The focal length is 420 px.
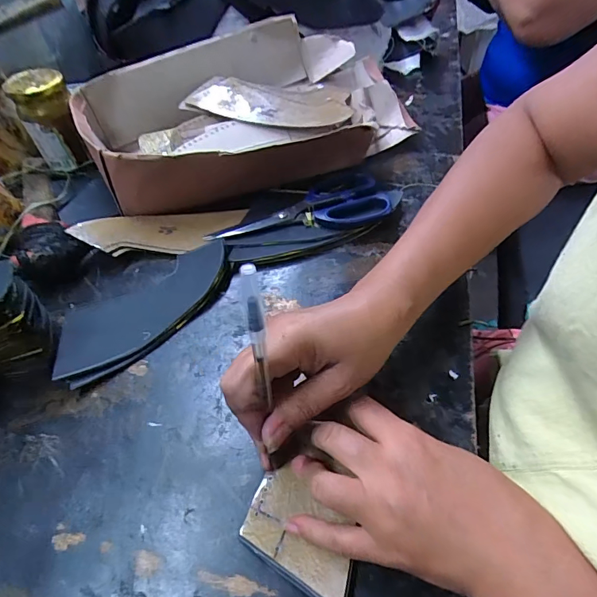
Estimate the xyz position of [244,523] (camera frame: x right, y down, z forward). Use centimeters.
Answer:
(-3.4, 14.4, 25.9)

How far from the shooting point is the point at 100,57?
732mm

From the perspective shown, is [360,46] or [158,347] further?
[360,46]

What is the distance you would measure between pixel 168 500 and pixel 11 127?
0.478m

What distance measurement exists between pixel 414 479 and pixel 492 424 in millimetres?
113

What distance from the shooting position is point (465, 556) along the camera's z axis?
0.198 metres

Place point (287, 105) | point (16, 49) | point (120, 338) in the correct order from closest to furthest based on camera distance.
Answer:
1. point (120, 338)
2. point (287, 105)
3. point (16, 49)

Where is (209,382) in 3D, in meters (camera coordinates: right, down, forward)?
(-0.071, 0.069, 0.338)

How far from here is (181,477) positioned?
289 mm

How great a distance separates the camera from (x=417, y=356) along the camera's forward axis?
1.102 ft

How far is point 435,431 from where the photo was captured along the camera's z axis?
0.953 feet

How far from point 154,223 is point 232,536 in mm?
327

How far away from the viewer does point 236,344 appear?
36.0 centimetres

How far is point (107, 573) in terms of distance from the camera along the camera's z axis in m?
0.254

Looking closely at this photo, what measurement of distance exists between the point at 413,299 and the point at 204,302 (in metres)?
0.196

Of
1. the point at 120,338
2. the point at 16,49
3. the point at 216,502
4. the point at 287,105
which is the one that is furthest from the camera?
the point at 16,49

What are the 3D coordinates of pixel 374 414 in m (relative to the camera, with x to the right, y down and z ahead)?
(0.048, 0.073, 0.258)

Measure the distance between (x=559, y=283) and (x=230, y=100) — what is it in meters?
0.436

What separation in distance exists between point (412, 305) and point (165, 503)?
0.214 meters

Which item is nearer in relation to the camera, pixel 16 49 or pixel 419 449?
pixel 419 449

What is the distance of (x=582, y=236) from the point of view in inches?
8.70

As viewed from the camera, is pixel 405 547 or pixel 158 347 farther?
pixel 158 347

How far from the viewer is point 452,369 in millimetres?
323
